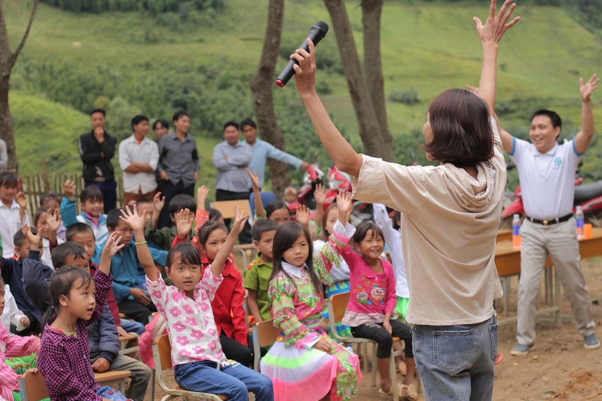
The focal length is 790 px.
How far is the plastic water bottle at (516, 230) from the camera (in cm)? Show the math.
Opposite edges: (516, 213), (516, 250)
Physical span ~ 35.6 cm
Span in pixels = 250 - 213 = 37 px
Depth = focal length * physical span / span in pixels = 790 * 35.6 / 37 = 760.1 cm
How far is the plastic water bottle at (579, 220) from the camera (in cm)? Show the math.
Opposite edges: (578, 205), (581, 239)
Physical span ~ 33.4 cm
Span in pixels = sqrt((581 - 578)**2 + (239 - 205)**2) = 34 px
Depth = focal length * physical span / span in pixels = 790 * 33.4 / 34 = 776.1 cm
